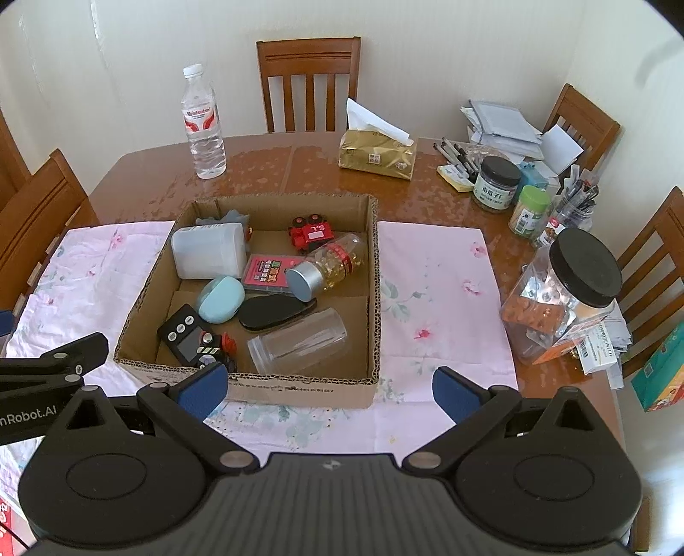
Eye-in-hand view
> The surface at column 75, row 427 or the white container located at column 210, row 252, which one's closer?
the surface at column 75, row 427
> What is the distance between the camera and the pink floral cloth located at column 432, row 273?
40.0 cm
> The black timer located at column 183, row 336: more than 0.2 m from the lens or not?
yes
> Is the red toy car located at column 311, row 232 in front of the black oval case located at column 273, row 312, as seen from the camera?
no
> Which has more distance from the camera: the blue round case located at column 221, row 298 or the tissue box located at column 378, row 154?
the tissue box
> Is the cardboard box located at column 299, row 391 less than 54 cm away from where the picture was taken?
yes
